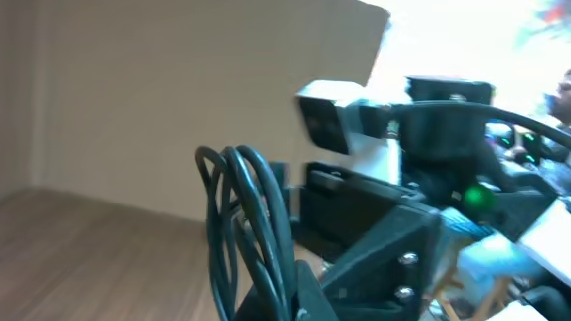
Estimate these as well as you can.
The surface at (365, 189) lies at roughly 20 centimetres from the camera.
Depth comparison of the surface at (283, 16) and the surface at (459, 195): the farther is the surface at (283, 16).
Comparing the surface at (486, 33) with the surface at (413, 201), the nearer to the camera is the surface at (413, 201).
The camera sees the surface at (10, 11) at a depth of 68 centimetres.
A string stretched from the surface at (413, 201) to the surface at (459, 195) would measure 11 centimetres.
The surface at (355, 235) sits 21 centimetres from the camera.
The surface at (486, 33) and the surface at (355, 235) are 257 centimetres apart.
